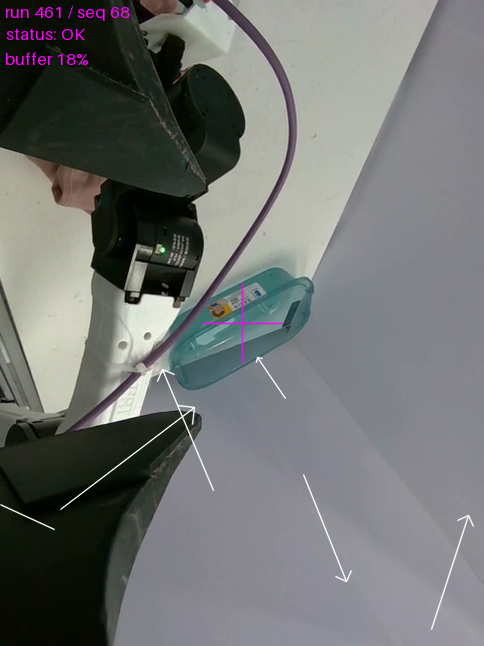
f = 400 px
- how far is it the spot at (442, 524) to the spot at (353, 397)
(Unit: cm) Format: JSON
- {"answer_cm": 34.6}
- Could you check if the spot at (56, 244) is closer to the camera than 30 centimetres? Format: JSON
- {"answer": false}
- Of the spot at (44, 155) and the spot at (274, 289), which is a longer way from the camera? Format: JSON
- {"answer": "spot at (274, 289)"}
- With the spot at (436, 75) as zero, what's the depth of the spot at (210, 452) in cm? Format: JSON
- {"answer_cm": 27.4}
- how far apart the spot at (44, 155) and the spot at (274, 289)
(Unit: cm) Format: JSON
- {"answer_cm": 74.3}
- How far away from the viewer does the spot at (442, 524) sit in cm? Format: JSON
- {"answer_cm": 90.8}
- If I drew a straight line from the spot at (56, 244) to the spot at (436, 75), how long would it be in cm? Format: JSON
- {"answer_cm": 67.6}
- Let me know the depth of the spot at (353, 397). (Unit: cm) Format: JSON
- {"answer_cm": 105.4}
